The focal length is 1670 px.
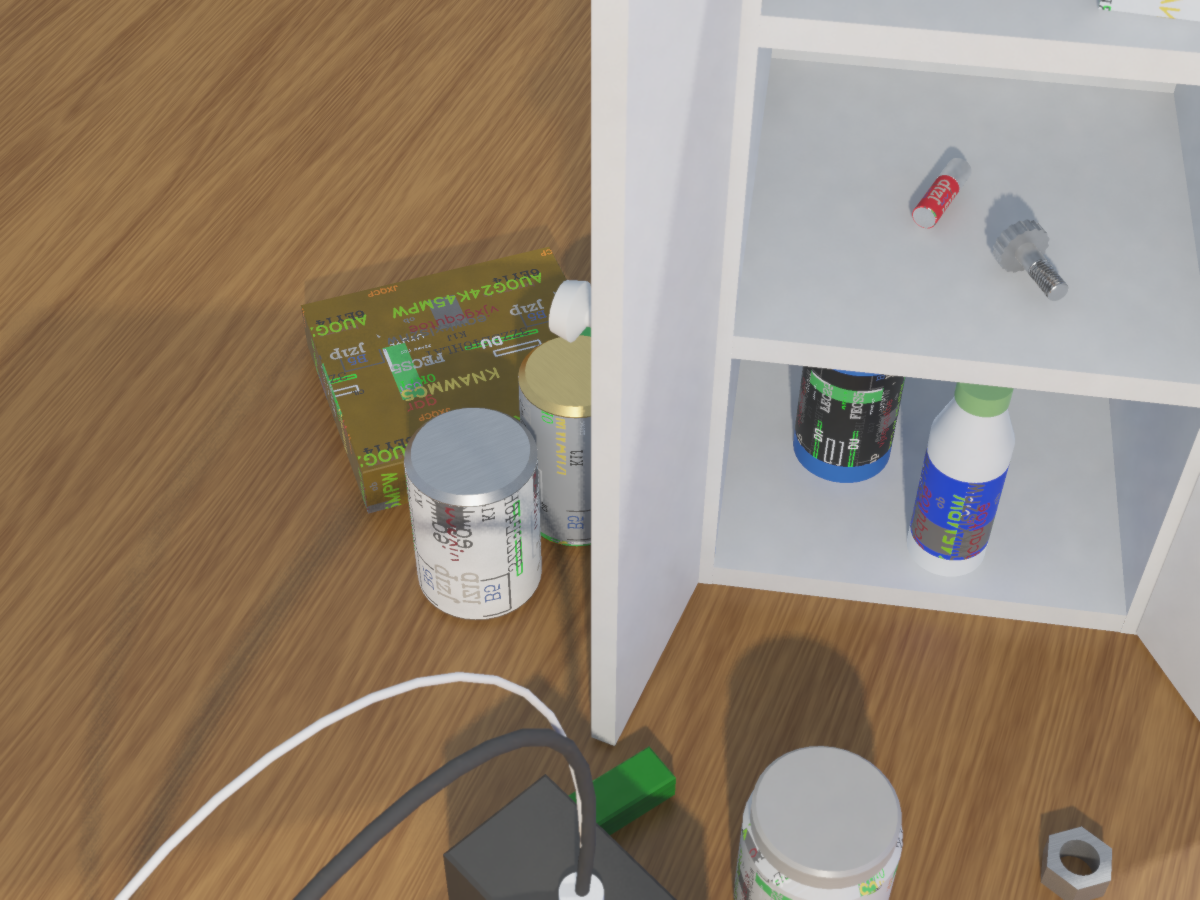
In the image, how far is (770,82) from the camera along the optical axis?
39.42 inches

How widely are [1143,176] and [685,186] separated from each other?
35.6 centimetres

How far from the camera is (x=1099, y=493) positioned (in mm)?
1030

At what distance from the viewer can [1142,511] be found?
95.5 centimetres

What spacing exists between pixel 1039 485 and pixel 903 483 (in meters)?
0.084

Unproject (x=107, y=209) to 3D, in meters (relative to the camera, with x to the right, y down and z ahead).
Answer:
(-0.365, -0.178, 1.237)

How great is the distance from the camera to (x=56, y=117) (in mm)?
1314

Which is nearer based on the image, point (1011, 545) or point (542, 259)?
point (1011, 545)

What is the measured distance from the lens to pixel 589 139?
129.7cm

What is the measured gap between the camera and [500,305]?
1.110 meters

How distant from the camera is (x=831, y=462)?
1024mm

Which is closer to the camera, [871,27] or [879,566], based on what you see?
[871,27]

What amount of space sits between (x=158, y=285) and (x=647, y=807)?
0.540m

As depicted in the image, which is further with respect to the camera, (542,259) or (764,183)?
(542,259)

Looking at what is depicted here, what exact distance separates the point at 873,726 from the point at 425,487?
0.927 feet

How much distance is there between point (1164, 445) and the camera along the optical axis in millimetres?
920

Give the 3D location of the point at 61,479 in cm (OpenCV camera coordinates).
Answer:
(-34.0, 1.9, 105.6)
